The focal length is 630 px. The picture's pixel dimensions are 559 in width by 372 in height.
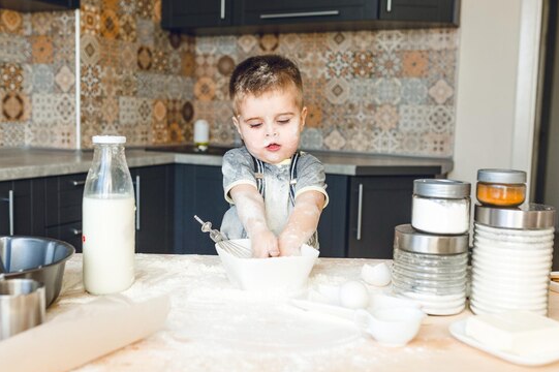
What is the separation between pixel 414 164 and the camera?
2.67 metres

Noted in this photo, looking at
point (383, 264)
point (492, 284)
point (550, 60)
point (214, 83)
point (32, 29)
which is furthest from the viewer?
point (550, 60)

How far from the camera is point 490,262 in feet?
2.96

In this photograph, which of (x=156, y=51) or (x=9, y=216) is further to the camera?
(x=156, y=51)

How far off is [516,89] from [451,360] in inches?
95.3

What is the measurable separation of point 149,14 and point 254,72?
215 cm

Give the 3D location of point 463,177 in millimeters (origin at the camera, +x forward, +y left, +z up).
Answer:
(3058, -887, 42)

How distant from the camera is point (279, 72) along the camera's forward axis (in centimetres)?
137

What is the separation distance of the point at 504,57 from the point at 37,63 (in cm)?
219

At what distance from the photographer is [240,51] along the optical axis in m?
3.53

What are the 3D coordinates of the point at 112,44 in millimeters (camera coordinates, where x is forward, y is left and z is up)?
(3072, 816, 688)

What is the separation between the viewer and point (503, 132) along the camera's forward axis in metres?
2.99

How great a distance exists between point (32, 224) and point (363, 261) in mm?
1372

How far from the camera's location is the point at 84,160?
2462mm

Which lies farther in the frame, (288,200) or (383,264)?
(288,200)

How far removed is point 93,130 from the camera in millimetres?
3009

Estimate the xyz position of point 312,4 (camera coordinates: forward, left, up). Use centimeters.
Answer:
(300, -16, 86)

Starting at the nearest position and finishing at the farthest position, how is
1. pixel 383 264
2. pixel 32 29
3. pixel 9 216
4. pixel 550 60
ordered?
pixel 383 264, pixel 9 216, pixel 32 29, pixel 550 60

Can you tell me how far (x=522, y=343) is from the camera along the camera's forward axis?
77 centimetres

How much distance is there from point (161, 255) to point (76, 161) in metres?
1.23

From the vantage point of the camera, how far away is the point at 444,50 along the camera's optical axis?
3081 mm

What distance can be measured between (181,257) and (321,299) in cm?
41

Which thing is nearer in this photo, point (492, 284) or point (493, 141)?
point (492, 284)
